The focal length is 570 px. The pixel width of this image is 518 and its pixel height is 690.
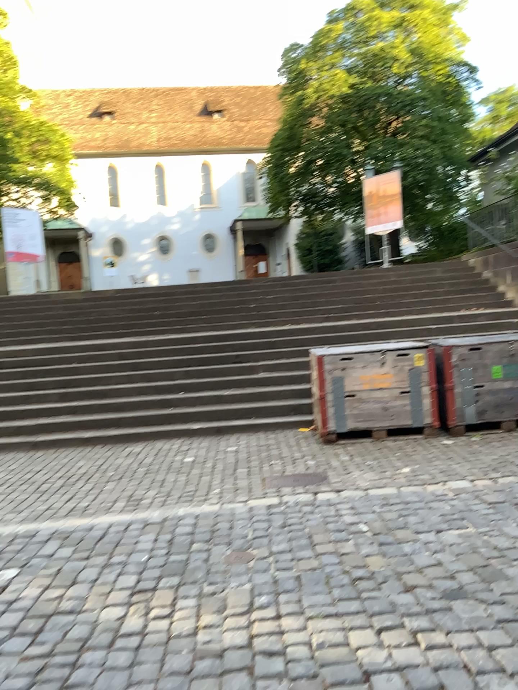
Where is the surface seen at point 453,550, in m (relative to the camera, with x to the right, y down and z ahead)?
(1.11, 1.21, 3.27)

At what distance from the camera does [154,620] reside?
108 inches

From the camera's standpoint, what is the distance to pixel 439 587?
2824 mm

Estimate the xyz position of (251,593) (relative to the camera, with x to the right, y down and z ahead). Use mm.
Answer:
(-36, 1317, 2957)

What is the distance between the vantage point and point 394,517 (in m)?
3.88

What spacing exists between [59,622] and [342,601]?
1.38 meters

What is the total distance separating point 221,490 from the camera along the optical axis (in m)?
4.89

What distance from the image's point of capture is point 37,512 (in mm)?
4582

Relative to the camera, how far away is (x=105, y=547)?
378 centimetres

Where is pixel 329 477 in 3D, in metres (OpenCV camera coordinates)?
(0.62, 1.21, 4.98)

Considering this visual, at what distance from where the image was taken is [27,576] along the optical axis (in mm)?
3369

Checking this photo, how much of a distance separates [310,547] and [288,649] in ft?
3.90

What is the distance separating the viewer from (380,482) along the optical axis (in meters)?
4.68

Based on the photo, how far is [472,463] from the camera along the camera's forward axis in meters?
4.87
